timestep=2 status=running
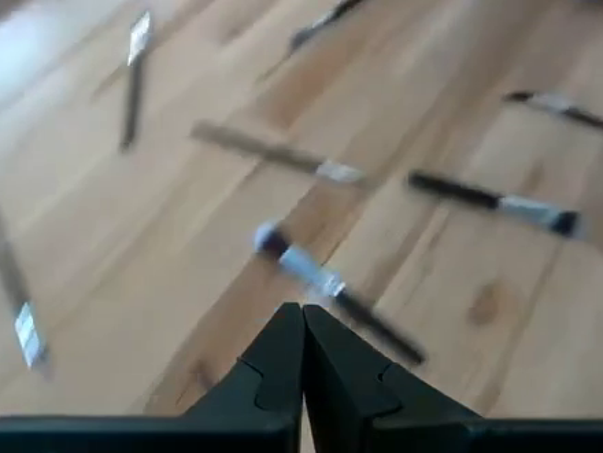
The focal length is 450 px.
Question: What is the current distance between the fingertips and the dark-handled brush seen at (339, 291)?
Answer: 206 millimetres

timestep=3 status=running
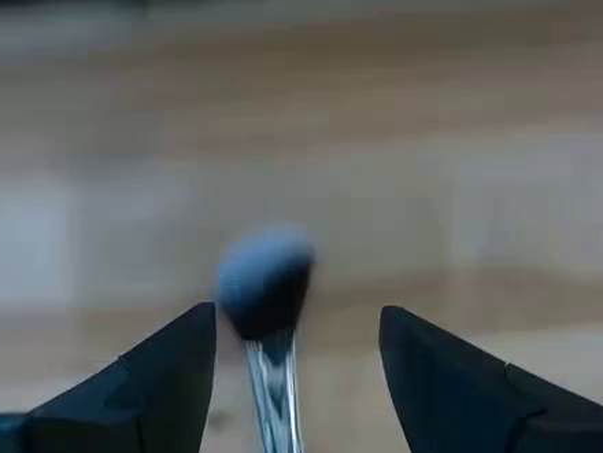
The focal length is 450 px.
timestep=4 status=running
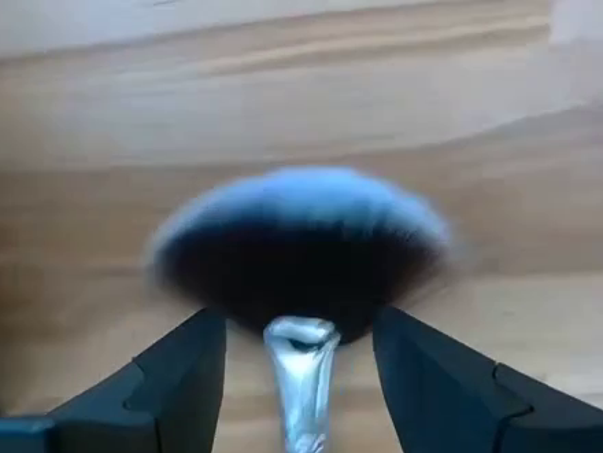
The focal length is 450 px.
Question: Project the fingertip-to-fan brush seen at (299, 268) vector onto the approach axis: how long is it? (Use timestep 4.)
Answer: 10 millimetres

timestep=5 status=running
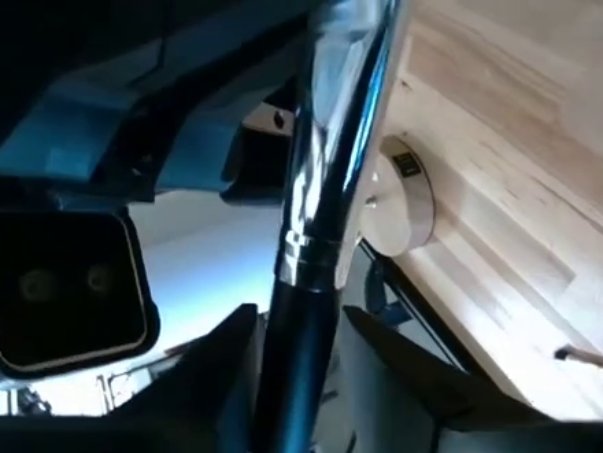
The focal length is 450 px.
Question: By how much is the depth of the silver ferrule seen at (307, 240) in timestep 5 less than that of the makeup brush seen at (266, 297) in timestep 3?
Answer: 43 millimetres

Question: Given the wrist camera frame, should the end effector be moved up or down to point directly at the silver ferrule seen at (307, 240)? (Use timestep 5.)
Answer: up

